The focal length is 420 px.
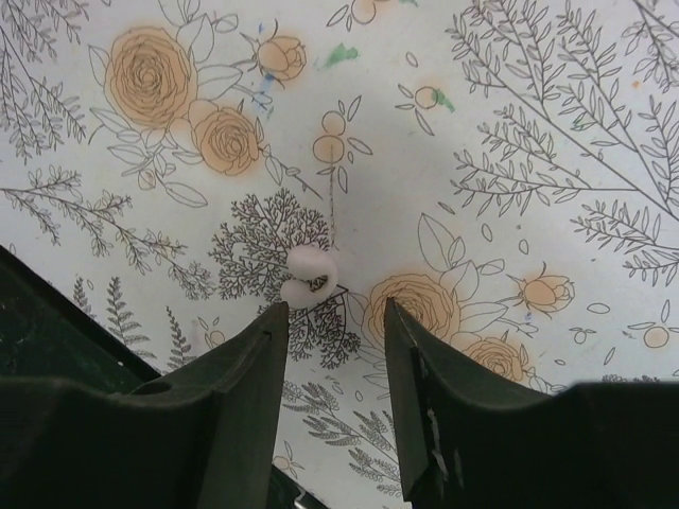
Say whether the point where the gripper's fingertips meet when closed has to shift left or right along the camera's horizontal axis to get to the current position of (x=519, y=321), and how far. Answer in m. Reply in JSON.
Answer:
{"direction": "right", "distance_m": 0.076}

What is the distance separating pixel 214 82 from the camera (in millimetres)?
166

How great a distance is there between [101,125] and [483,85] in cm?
15.8

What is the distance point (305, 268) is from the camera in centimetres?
17.0

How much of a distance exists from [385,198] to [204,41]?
95 millimetres

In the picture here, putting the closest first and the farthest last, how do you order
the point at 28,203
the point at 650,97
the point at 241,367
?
the point at 241,367, the point at 650,97, the point at 28,203

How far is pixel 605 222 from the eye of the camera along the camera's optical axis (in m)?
0.157

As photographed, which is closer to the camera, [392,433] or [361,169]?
[361,169]

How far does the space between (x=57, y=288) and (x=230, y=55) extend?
0.465 feet

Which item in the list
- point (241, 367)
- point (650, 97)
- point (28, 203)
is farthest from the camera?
point (28, 203)

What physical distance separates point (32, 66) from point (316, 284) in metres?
0.154

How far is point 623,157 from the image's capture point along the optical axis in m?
0.150

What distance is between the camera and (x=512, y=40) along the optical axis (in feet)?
0.480

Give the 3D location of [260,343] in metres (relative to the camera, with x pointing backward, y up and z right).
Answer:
(-0.102, -0.021, -0.020)

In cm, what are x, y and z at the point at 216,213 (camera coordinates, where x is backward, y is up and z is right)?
(-18.1, 2.0, -5.3)

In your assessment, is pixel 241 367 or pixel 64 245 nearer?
pixel 241 367

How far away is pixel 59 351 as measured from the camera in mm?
218

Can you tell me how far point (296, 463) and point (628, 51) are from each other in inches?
8.78

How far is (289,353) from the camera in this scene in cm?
19.3

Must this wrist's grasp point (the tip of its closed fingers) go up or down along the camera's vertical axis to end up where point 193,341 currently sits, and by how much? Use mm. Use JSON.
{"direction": "down", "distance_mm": 21}

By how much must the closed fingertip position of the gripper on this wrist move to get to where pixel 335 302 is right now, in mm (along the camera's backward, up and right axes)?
(-34, 0, 0)

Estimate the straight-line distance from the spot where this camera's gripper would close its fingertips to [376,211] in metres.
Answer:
0.046

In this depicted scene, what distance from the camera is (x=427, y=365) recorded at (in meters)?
0.089

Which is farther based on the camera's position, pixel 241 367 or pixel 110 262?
pixel 110 262

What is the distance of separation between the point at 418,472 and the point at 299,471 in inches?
5.71

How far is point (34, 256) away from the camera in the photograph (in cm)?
20.1

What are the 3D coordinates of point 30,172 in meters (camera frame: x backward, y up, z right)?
(-0.190, 0.040, -0.143)
